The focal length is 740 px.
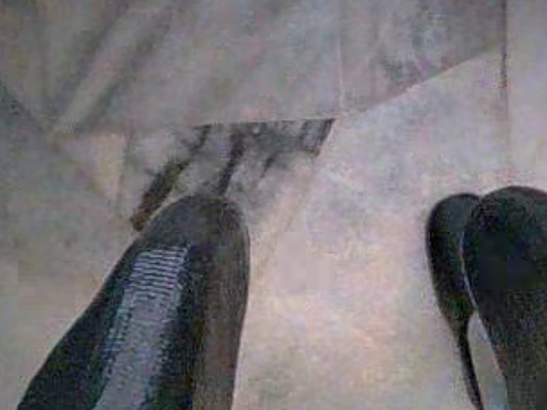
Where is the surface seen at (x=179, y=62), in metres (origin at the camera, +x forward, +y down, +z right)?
(0.695, -0.136, -0.089)

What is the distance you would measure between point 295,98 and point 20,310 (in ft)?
1.155

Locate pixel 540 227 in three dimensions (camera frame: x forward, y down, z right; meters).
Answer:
(0.081, 0.003, 0.030)

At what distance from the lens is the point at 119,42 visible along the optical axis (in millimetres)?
709

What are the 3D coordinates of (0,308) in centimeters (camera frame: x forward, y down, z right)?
(76.4, 10.4, -27.5)

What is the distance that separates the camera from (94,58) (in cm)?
71.7

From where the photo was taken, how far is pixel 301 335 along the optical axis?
2.213ft

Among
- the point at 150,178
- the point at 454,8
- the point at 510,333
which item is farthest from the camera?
the point at 150,178

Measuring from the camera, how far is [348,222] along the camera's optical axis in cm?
66.0

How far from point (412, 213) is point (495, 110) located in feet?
0.376

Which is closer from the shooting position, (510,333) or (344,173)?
(510,333)

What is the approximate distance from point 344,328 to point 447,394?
0.107m

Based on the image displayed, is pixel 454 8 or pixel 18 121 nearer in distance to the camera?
pixel 454 8

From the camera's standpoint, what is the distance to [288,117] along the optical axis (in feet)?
2.198

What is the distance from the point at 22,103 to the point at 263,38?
25.4cm

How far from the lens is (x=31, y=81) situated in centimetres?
73.6

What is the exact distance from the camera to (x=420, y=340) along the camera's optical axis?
2.134 feet

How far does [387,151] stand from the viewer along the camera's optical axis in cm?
64.9

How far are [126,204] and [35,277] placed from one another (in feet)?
0.412

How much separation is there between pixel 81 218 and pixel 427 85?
13.97 inches

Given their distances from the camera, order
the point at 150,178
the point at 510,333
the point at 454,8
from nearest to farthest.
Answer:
the point at 510,333 < the point at 454,8 < the point at 150,178

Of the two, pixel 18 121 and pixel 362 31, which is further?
pixel 18 121

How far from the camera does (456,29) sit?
2.074ft
